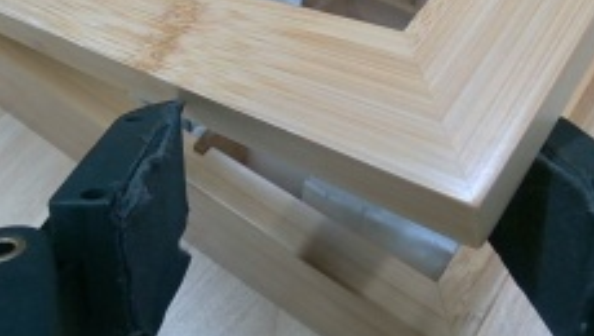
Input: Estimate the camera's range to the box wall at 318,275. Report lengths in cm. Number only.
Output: 13.1
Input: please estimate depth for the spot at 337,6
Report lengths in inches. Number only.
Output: 6.7
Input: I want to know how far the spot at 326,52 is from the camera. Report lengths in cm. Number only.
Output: 10.0
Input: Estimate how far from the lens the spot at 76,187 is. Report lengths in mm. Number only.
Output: 80
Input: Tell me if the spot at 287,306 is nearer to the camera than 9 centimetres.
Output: nope
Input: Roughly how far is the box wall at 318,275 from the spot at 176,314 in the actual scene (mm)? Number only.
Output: 90
